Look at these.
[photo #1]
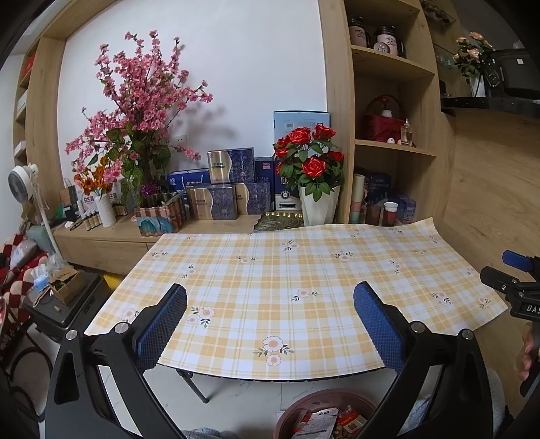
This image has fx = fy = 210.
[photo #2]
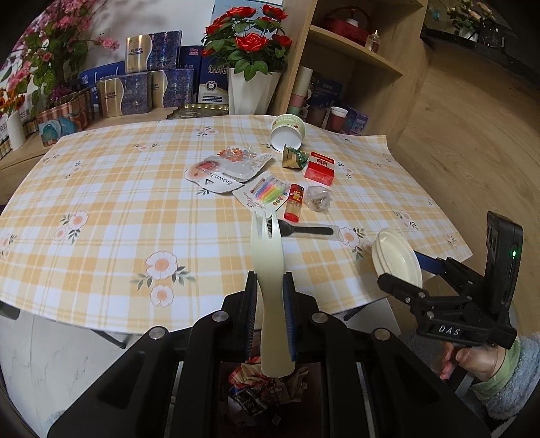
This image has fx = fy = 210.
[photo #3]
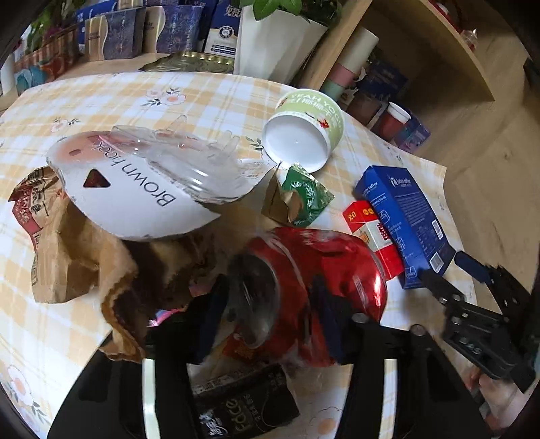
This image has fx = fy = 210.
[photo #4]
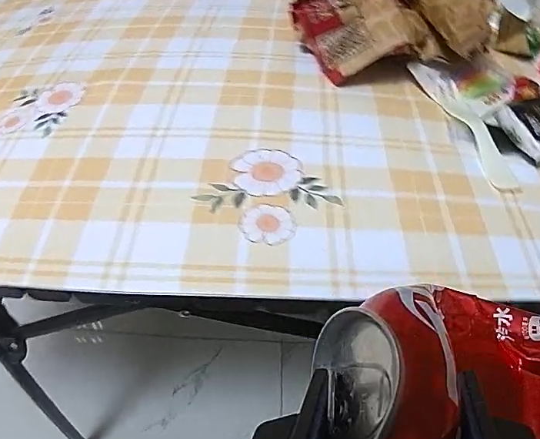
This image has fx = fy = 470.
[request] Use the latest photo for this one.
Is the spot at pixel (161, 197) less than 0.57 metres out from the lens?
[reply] yes
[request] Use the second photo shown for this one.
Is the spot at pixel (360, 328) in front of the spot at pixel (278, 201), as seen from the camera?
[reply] no
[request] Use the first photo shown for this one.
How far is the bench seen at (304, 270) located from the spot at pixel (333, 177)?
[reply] 0.382 metres
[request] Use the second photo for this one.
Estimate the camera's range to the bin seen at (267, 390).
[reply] 0.328 metres
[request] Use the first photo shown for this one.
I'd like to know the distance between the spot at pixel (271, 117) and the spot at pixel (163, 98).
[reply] 0.544 metres
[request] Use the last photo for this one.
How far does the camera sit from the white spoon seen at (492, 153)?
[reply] 0.281 metres
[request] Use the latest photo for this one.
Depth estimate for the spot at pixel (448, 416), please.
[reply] 0.091 metres
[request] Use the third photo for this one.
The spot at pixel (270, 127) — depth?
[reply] 0.192 metres
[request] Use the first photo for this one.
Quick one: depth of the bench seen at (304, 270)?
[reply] 0.578 metres
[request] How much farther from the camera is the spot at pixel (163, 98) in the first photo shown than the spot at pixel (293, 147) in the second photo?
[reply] 0.259 metres
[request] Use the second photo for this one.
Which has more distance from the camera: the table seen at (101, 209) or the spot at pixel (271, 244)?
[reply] the table seen at (101, 209)
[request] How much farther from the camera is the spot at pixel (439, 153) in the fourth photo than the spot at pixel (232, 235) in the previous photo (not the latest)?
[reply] 0.119 metres
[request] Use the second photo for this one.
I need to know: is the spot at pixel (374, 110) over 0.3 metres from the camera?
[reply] yes
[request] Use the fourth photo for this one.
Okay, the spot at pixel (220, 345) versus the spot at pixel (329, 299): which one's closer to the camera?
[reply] the spot at pixel (329, 299)
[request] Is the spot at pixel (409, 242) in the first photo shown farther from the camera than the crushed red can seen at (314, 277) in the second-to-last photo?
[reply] yes
